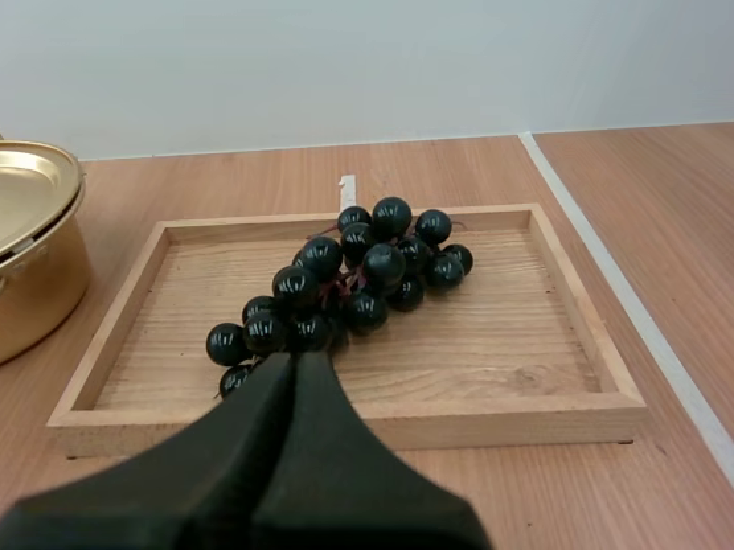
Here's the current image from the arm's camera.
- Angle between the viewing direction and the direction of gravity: 49 degrees
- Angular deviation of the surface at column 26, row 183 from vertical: 81 degrees
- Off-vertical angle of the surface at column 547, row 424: 4 degrees
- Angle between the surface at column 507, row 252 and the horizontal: 1 degree
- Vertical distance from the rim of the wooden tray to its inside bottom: 0.6 inches
